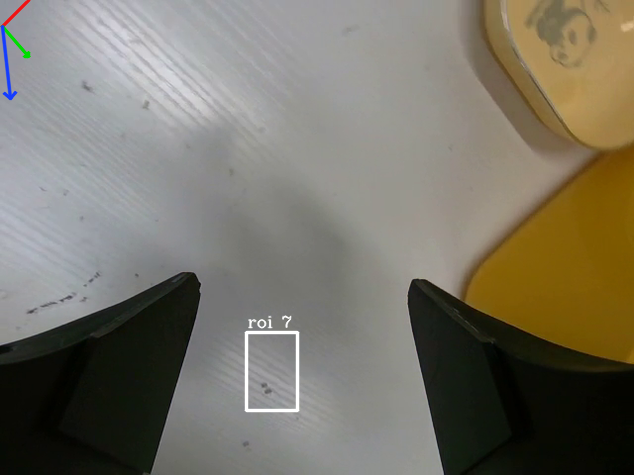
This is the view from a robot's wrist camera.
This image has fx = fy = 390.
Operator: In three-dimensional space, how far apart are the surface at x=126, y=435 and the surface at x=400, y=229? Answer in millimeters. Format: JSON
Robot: {"value_mm": 180}
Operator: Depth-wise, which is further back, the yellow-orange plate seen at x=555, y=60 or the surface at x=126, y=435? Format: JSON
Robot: {"value": "yellow-orange plate seen at x=555, y=60"}
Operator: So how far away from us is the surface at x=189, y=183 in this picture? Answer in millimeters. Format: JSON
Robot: {"value_mm": 198}
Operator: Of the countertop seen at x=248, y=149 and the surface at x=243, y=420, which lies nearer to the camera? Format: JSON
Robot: {"value": "countertop seen at x=248, y=149"}
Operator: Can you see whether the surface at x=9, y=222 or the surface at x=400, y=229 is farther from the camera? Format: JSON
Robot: {"value": "surface at x=400, y=229"}
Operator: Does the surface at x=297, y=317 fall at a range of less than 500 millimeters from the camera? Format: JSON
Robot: {"value": true}
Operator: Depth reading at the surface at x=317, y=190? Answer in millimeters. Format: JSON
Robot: {"value_mm": 217}
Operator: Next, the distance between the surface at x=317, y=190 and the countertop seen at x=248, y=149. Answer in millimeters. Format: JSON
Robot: {"value_mm": 44}
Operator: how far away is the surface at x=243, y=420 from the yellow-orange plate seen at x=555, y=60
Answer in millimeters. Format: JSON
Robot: {"value_mm": 295}
